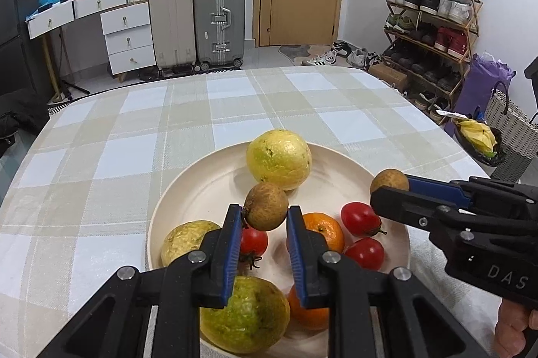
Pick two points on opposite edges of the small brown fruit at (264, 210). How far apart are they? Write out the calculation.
True size ≈ 3.0 cm
Edges: (258, 230), (273, 183)
Apparent size = √((273 − 258)² + (230 − 183)²) = 49 px
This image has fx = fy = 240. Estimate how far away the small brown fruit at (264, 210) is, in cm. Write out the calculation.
Depth = focal length × true size / apparent size = 240 × 3.0 / 49 = 14.7 cm
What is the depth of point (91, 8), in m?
1.44
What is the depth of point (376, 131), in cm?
35.8
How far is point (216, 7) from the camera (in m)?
1.96
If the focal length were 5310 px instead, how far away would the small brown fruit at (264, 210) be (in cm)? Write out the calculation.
Depth = focal length × true size / apparent size = 5310 × 3.0 / 49 = 325.1 cm
